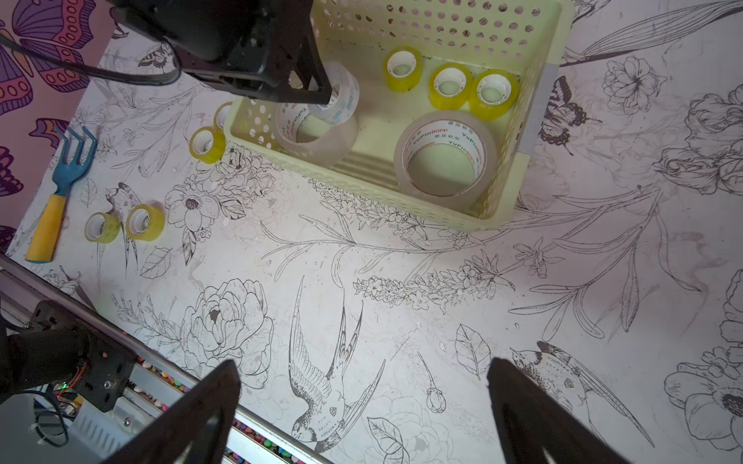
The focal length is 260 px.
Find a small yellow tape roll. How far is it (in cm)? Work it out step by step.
Position in the image: (207, 144)
Endpoints: (190, 139), (224, 150)
Size in pixels = √((224 − 190)² + (150 − 139)²) = 36 px
Actual size ≈ 5.3 cm
Distance from the camera = focal length × actual size / size in pixels = 260 × 5.3 / 36 = 38.3 cm
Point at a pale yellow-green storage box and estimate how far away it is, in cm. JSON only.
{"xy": [512, 34], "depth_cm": 27.1}
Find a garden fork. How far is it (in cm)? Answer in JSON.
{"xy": [68, 171], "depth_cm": 43.3}
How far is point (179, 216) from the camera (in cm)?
37.8
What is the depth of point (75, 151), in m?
0.45
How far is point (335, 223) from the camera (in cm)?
32.4
